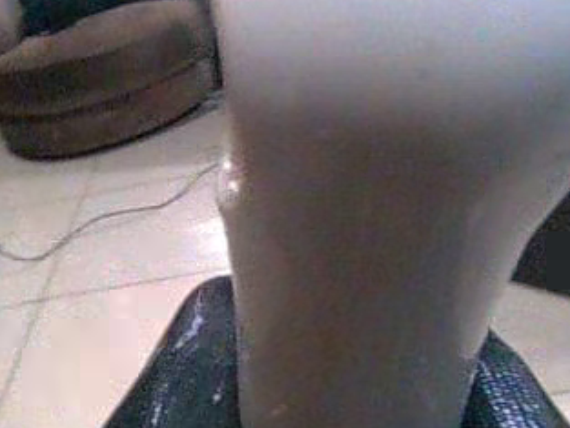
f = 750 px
Q1. Along the viewing direction, how far away is the spot at (425, 374)? Give it in cm. Number only.
A1. 5.6

Q2. What depth does the camera see the spot at (195, 306) at? Give it in cm. Number only.
A2. 7.7

Q3. Let me know the depth of the spot at (394, 425). Give it in cm. Number only.
A3. 5.8

